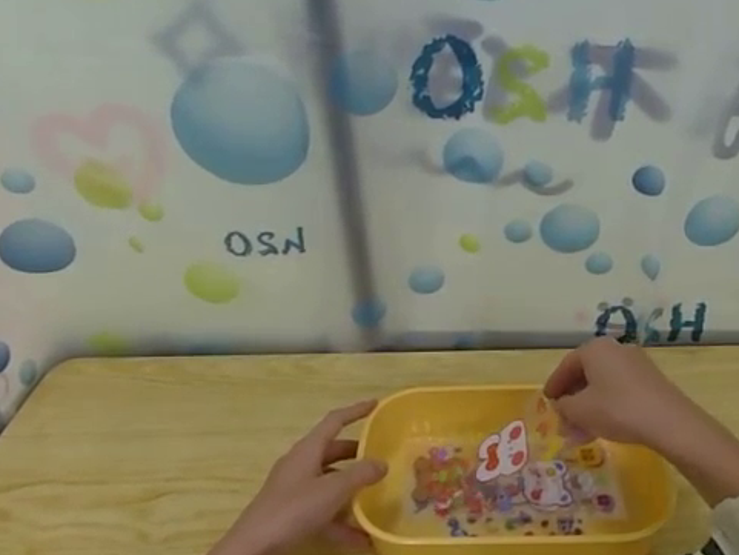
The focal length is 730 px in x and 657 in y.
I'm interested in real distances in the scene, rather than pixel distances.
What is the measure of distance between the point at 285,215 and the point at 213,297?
13.1 centimetres

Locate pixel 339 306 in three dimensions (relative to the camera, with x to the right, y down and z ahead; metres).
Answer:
(-0.029, 0.032, 0.772)

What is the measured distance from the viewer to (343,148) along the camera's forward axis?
665mm

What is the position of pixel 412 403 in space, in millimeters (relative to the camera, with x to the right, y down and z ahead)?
(39, 121, 651)

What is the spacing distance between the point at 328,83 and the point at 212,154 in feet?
0.43

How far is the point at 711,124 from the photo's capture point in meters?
0.62

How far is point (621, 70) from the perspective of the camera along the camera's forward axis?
0.60 metres

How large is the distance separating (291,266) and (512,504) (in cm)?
32.1

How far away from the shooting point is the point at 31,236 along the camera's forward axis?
73.4cm

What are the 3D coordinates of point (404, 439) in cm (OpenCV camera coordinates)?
(3.3, 15.6, 65.8)

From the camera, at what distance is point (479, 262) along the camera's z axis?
0.74 meters

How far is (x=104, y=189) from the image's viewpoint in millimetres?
712

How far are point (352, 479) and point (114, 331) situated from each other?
364mm

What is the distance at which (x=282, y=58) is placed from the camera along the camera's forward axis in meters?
0.60

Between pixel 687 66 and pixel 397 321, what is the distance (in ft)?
1.33

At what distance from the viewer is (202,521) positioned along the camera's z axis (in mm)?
642

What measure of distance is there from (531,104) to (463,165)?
9.5 cm

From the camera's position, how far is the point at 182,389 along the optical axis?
0.79 meters
